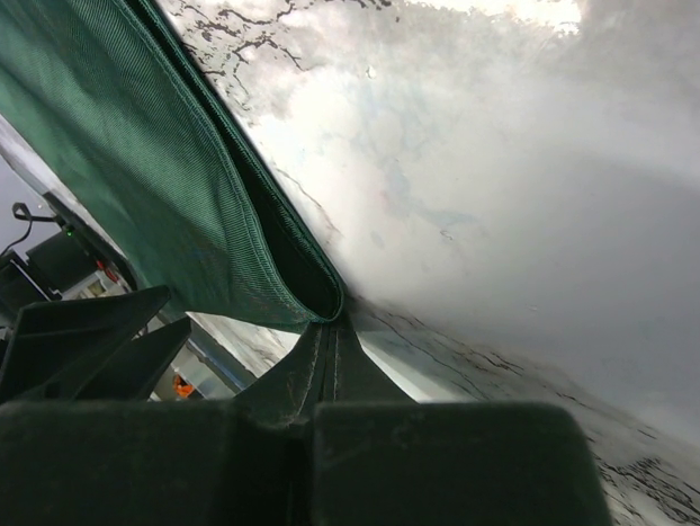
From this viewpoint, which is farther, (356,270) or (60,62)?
(60,62)

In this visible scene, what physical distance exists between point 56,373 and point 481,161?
262 millimetres

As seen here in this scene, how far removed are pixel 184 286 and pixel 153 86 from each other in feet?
0.497

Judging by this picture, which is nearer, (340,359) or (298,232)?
(340,359)

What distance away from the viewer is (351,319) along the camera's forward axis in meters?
0.146

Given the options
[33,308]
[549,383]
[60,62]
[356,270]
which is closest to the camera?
[549,383]

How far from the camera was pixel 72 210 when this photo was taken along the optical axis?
52.6cm

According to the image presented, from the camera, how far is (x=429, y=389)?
0.138 m

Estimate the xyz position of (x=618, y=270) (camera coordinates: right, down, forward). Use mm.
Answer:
(40, 1, 66)

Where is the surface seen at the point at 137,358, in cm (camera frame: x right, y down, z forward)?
(-13.8, 6.2, 28.6)

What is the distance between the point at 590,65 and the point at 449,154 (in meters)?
0.026

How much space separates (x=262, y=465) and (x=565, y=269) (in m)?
0.056

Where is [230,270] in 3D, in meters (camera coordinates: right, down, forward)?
(-0.047, 0.003, 0.175)

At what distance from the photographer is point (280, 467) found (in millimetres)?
50

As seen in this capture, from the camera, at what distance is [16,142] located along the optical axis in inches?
18.81

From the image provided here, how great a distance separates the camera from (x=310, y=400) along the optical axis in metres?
0.079

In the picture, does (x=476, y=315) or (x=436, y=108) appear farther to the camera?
(x=476, y=315)

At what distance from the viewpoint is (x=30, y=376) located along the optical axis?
0.236 m

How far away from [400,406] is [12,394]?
263mm

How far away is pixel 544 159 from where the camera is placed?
0.207 feet

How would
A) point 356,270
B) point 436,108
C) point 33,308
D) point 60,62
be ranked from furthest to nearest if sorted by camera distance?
point 33,308
point 60,62
point 356,270
point 436,108

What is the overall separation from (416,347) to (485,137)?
73mm

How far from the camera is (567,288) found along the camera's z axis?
0.075m
